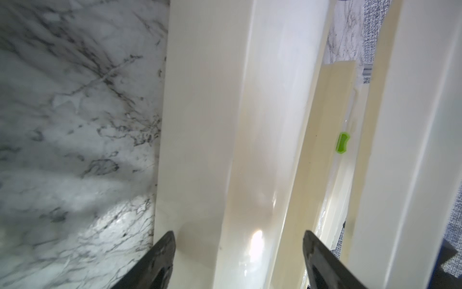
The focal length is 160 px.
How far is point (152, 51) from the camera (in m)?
0.090
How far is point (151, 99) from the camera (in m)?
0.096
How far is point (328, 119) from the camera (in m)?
0.156
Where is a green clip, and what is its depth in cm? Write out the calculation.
Pixel: (341, 143)
Opposite edges: (339, 153), (345, 132)
Apparent size = sqrt((345 - 339)^2 + (153 - 132)^2) = 22 px
Real size: about 2.1 cm
Distance = focal length * real size / apparent size = 160 * 2.1 / 22 = 15.3 cm
